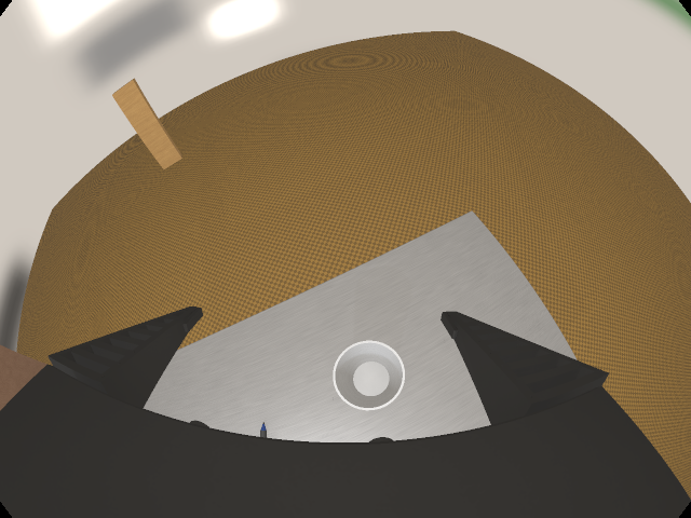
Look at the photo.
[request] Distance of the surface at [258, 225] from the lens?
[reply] 1.56 metres
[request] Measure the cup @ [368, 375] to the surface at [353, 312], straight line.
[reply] 0.11 metres
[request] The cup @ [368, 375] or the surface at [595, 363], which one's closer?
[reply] The cup @ [368, 375]
